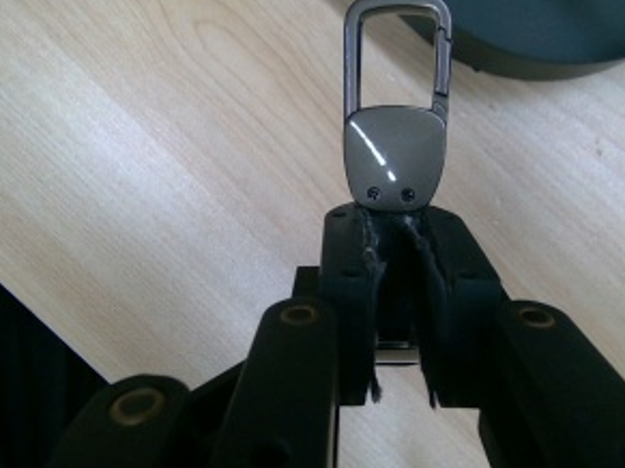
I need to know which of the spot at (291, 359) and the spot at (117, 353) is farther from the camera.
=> the spot at (117, 353)
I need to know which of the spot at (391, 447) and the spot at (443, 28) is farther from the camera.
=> the spot at (391, 447)
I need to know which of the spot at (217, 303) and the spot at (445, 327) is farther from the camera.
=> the spot at (217, 303)
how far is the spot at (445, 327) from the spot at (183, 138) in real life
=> 15.0 cm
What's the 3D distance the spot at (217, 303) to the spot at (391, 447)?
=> 9.7 cm
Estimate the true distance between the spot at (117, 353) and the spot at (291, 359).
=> 16.9 cm
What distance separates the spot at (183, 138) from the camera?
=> 19.4 cm
